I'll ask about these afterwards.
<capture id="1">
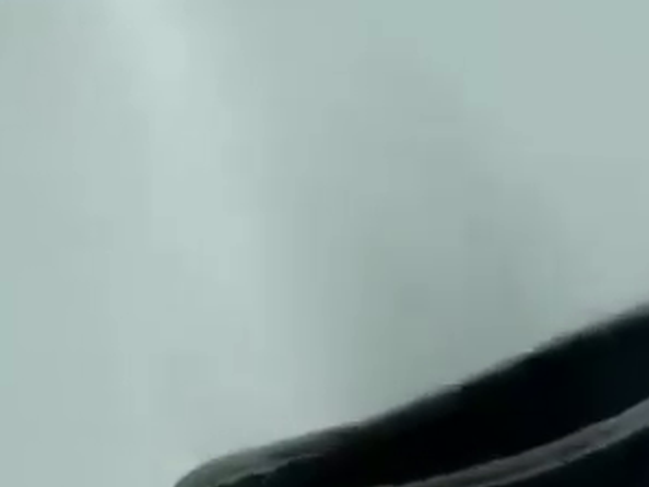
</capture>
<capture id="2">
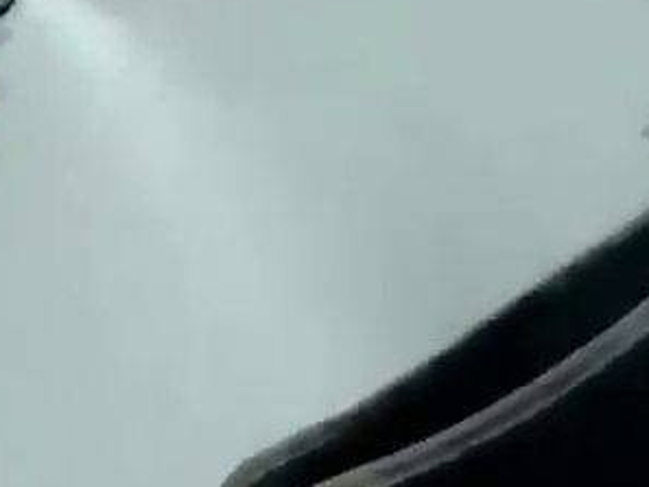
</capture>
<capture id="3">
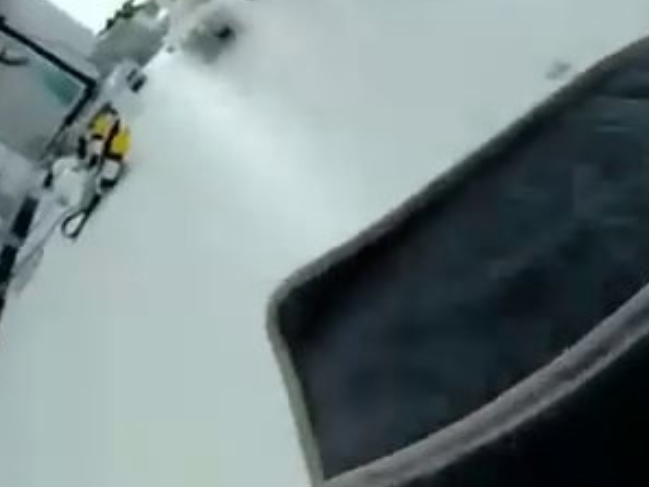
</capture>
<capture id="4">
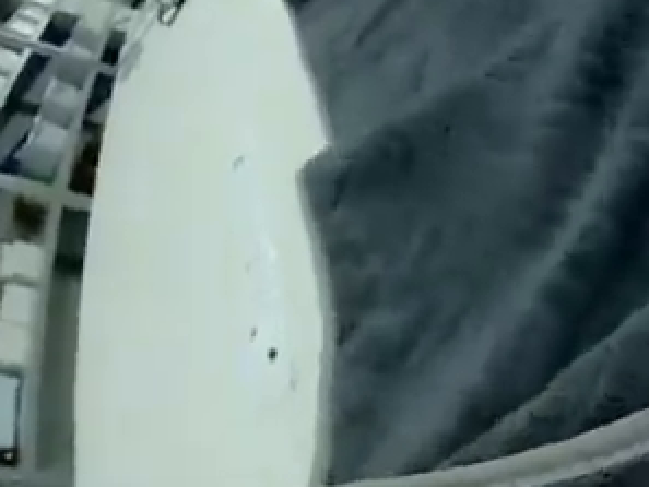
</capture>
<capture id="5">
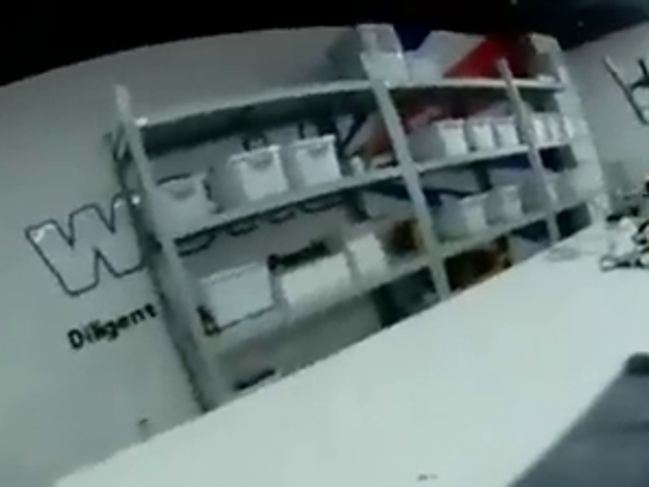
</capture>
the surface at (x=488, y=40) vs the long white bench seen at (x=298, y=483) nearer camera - the long white bench seen at (x=298, y=483)
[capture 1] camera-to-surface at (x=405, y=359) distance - 6 inches
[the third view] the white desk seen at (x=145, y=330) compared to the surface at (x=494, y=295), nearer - the surface at (x=494, y=295)
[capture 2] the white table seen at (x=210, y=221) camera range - 9 inches
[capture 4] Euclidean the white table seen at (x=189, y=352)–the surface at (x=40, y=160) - 110 inches
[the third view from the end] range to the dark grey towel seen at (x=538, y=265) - 8 inches
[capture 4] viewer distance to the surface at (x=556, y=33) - 9 inches
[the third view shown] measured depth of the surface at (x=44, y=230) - 40 inches
